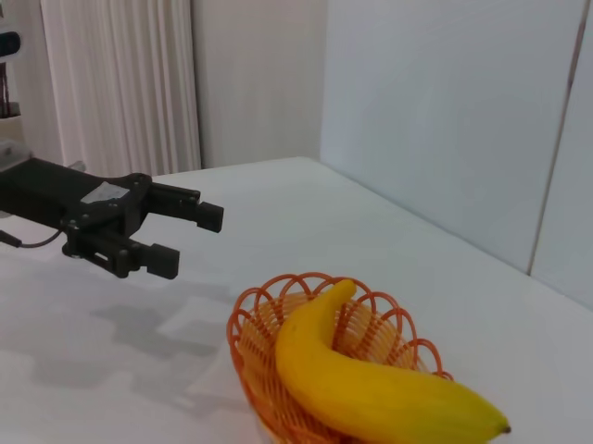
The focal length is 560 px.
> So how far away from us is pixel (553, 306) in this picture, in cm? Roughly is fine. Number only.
47
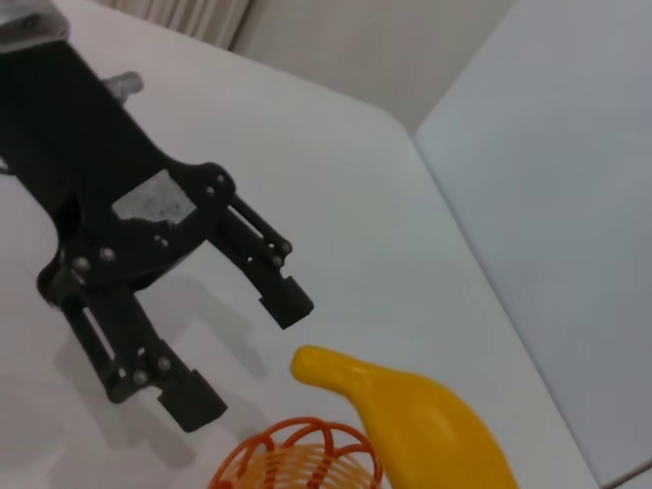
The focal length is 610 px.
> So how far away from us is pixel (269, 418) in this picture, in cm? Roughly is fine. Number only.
31
